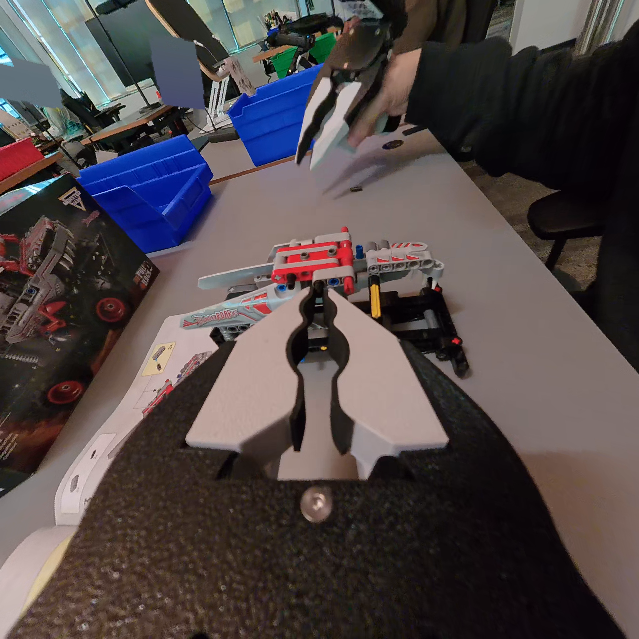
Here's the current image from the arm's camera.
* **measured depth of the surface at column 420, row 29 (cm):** 71.1
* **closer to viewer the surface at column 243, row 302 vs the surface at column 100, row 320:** surface at column 243, row 302
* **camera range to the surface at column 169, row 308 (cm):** 32.4
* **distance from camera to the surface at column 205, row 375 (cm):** 8.2
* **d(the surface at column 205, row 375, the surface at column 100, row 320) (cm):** 29.4
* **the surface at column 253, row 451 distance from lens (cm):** 6.4
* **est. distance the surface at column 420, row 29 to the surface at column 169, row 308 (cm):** 96.2
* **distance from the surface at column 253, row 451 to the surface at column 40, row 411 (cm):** 28.4
